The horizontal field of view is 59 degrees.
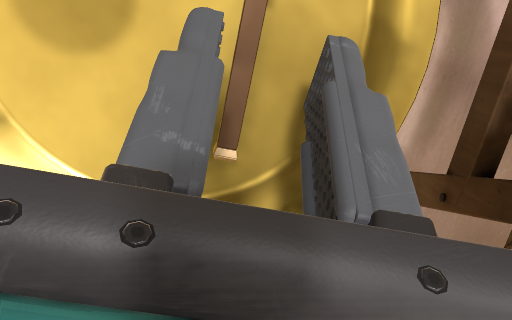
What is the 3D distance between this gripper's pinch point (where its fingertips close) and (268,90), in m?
0.055

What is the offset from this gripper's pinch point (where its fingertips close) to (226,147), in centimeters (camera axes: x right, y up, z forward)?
(-1.7, -2.7, 5.0)

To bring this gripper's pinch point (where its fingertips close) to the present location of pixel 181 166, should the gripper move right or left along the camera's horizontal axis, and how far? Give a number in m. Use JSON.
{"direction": "left", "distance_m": 0.018}

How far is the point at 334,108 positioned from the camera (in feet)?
0.372

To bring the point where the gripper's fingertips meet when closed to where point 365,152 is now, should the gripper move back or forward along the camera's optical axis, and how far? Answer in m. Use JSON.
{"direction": "back", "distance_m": 0.049}

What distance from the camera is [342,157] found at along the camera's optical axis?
0.100 metres

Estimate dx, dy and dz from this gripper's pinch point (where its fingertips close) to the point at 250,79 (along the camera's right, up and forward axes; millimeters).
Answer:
(-6, 1, 40)

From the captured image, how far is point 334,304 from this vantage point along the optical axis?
0.060 meters

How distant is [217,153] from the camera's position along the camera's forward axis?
199 millimetres

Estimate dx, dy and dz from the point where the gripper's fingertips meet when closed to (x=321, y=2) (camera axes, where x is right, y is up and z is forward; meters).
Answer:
(0.024, 0.035, 0.044)

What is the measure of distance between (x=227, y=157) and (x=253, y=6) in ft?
0.211

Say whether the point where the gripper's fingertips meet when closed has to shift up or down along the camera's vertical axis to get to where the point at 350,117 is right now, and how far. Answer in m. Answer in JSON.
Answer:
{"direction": "down", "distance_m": 0.022}

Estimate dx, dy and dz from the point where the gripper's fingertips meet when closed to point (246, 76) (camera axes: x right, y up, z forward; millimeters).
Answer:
(-8, 2, 40)

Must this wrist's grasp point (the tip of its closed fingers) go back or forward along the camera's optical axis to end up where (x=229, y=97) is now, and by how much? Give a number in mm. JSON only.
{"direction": "forward", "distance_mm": 42}

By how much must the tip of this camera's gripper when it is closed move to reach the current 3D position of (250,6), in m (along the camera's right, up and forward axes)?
(-0.006, 0.029, 0.031)

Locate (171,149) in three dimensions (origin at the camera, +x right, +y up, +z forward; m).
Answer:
(-0.017, 0.002, 0.089)

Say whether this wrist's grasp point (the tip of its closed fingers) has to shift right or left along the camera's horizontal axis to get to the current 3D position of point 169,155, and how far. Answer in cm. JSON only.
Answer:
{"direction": "left", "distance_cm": 2.0}

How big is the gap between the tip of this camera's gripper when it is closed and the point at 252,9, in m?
0.042
